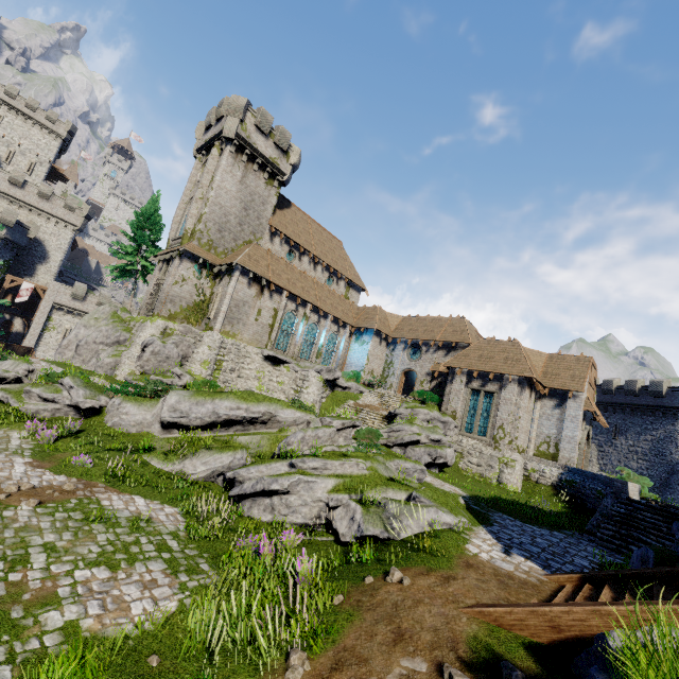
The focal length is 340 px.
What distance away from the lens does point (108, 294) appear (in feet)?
158

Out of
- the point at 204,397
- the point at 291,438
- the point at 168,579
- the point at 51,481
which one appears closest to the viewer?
the point at 168,579

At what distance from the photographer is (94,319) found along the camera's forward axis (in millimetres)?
30578

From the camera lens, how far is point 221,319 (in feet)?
86.3

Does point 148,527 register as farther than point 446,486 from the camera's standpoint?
No

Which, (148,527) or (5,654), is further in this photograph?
(148,527)

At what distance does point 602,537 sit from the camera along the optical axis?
1314 centimetres

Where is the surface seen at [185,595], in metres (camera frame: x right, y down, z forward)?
(-3.13, 5.19, 6.88)

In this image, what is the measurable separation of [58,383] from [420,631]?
59.7ft

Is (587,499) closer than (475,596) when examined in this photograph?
No

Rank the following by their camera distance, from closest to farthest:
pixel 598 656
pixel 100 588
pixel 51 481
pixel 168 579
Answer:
1. pixel 598 656
2. pixel 100 588
3. pixel 168 579
4. pixel 51 481

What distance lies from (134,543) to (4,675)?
391 cm

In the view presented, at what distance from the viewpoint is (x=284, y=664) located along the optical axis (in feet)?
17.9

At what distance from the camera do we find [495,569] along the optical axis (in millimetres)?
7824

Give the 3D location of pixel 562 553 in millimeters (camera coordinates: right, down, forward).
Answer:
(6815, 6523, 10359)

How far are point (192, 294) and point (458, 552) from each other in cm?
2604

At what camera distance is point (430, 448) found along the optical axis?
67.9 ft

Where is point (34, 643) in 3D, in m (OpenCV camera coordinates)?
(-4.54, 4.53, 5.05)

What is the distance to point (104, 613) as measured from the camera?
5.92 m

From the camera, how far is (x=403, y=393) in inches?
1590

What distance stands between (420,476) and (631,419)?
39269 mm

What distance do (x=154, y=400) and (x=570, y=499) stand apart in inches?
960

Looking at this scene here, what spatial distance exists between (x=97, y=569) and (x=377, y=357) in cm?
3069
